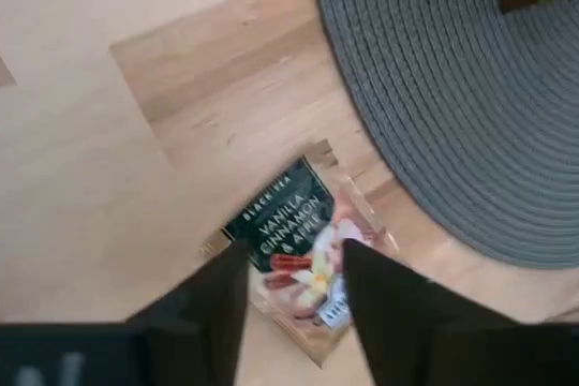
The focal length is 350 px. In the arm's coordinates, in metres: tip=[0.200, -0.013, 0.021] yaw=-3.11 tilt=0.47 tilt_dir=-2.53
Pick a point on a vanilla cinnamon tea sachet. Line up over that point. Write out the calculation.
Vanilla cinnamon tea sachet: pixel (296, 249)
Going straight down, the gripper lands at: (265, 239)
Offset right in the picture ≈ 0.014 m
Offset up in the picture ≈ -0.005 m
Picture right, in the arm's axes = (cos(yaw), sin(yaw)) = (cos(-3.11), sin(-3.11)) = (-1.000, -0.032)
Picture up, in the arm's axes = (-sin(yaw), cos(yaw)) = (0.032, -1.000)
Move = offset right × picture right + offset up × picture up = 0.014 × (-1.000, -0.032) + (-0.005) × (0.032, -1.000) = (-0.014, 0.005) m
Goal = tip + move = (0.200, -0.013) + (-0.014, 0.005) = (0.186, -0.008) m
Distance to move = √((-0.014)² + 0.005²) = 0.015 m
Lined up to begin with (within 0.02 m)? 0.015 < 0.02, so yes
